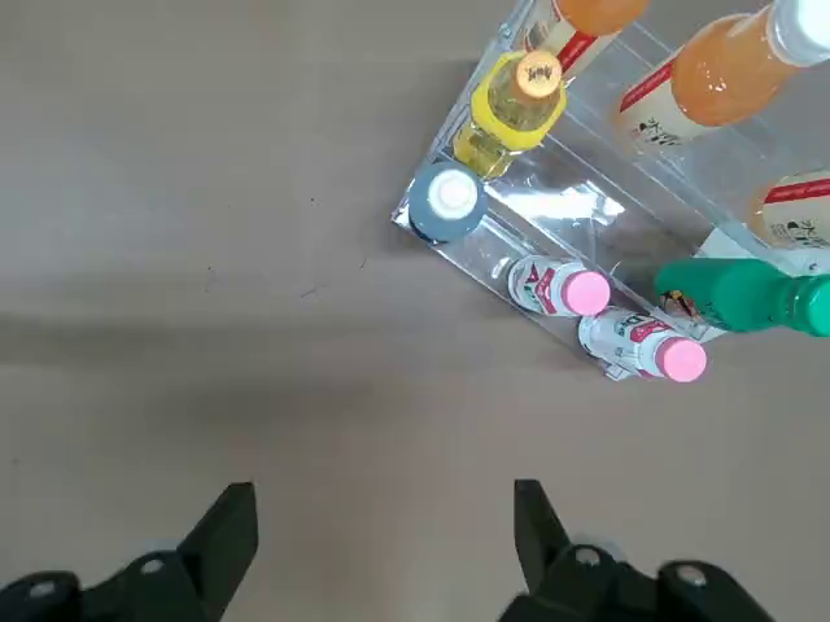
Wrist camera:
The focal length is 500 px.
- Which way is the yellow bottle @ (516, 104) from the gripper, left or right?
1: left
2: right
- 2
- What's the along-axis gap between the gripper tips and the yellow bottle @ (516, 104)?
1: 4.7 inches
2: 7.7 inches
- 2
